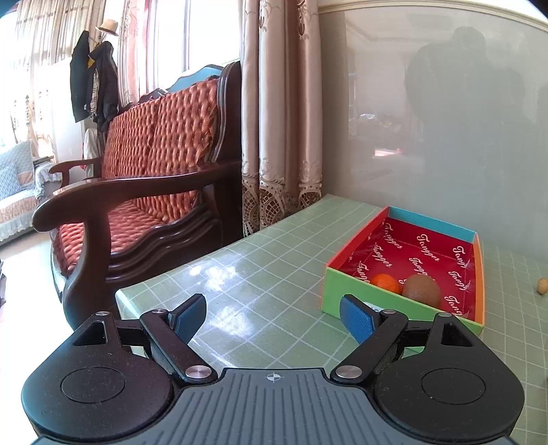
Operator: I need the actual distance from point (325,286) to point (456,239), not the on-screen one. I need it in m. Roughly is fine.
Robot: It's about 0.26 meters.
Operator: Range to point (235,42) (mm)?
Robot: Roughly 839 millimeters from the viewpoint.
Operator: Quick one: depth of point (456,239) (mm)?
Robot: The camera is 337 millimeters from point (456,239).
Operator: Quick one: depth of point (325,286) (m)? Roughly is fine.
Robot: Approximately 0.25 meters.
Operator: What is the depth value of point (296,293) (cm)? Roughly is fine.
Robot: Approximately 29 centimeters.
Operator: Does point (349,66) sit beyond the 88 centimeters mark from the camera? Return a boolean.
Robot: False
